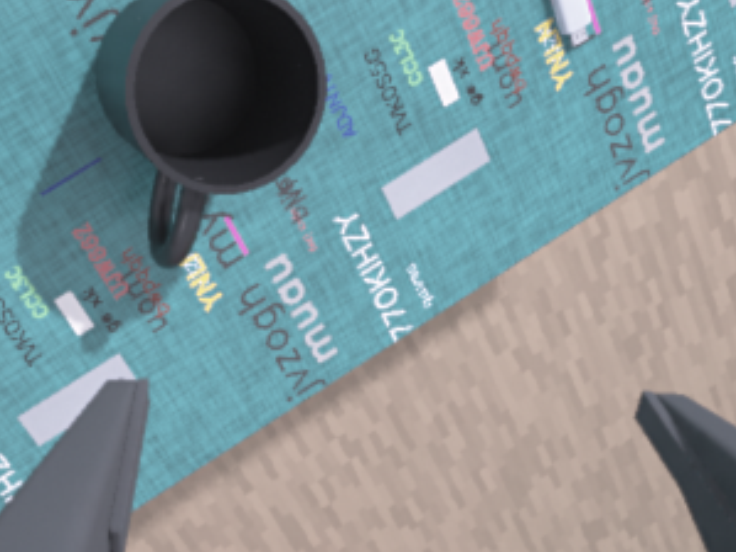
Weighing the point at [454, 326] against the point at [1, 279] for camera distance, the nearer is the point at [1, 279].
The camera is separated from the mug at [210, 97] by 36.0 cm.
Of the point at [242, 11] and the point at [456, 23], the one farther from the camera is the point at [456, 23].
